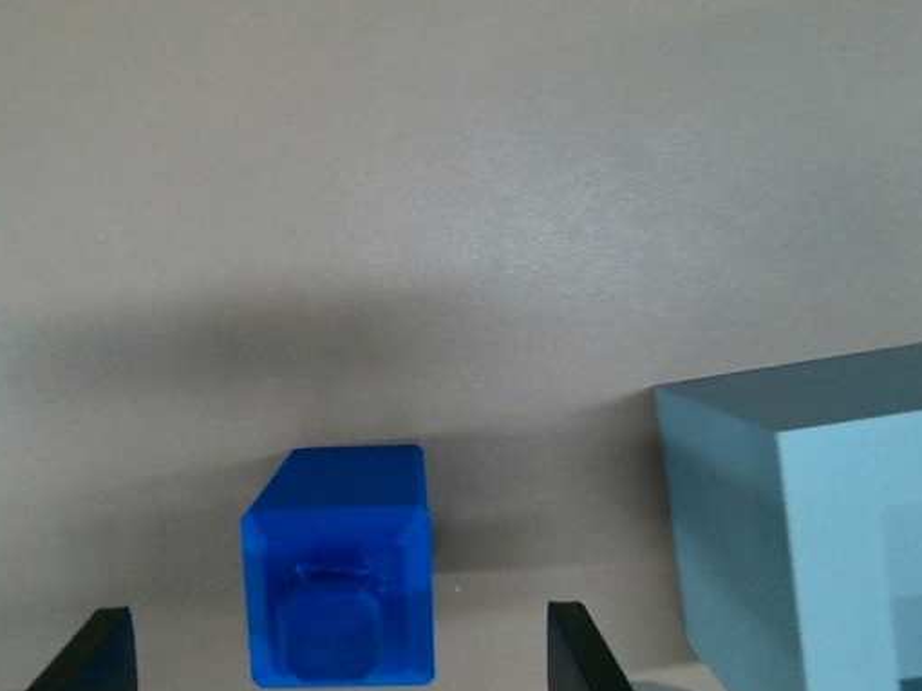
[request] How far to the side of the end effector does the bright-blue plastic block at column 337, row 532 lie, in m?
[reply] Left: 0.003 metres.
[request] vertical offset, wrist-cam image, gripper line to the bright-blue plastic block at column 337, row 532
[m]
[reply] Up: 0.012 metres.
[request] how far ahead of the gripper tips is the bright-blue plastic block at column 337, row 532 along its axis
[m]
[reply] 0.010 metres.
